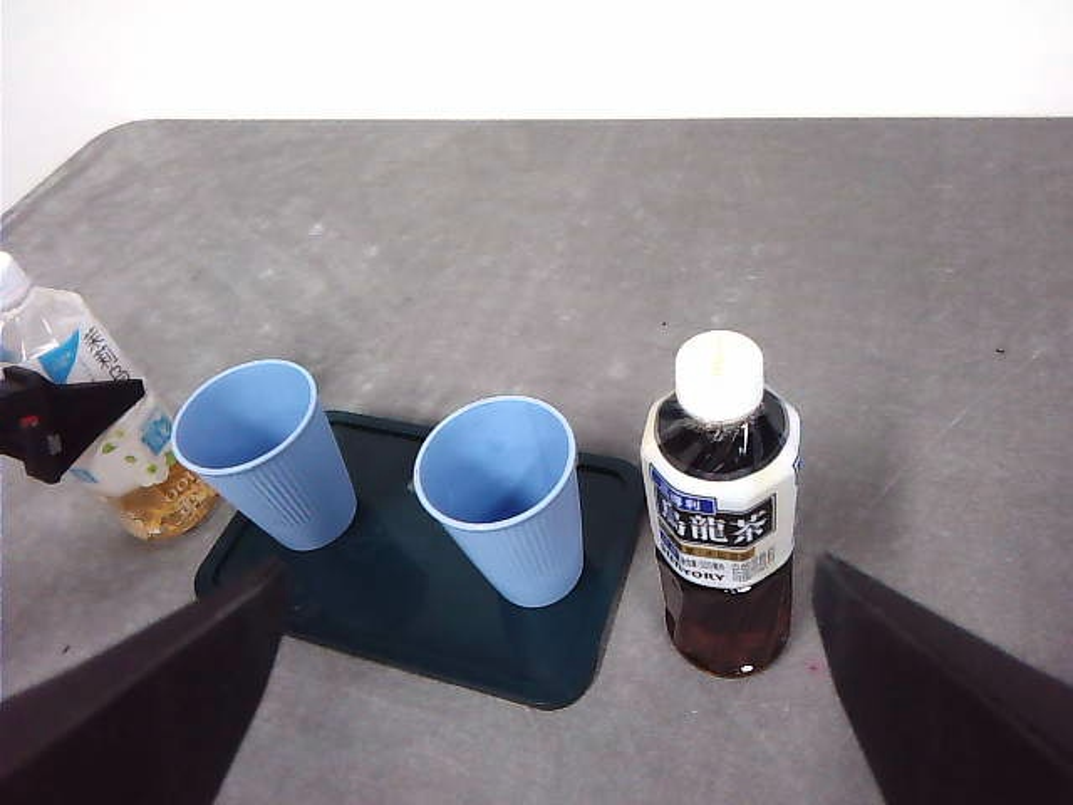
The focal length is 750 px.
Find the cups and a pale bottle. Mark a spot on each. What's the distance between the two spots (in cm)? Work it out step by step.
Cups: pixel (270, 455), depth ≈ 40.4 cm
Pale bottle: pixel (118, 455), depth ≈ 44.7 cm
Offset in the image plane ≈ 10.5 cm
Depth offset = 44.7 - 40.4 = 4.3 cm
Straight-line distance = √(offset in the image plane² + depth offset²) = √(10.5² + 4.3²) = 11.3 cm
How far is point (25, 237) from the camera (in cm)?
80.1
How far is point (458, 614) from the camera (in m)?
0.436
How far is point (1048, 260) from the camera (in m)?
0.542
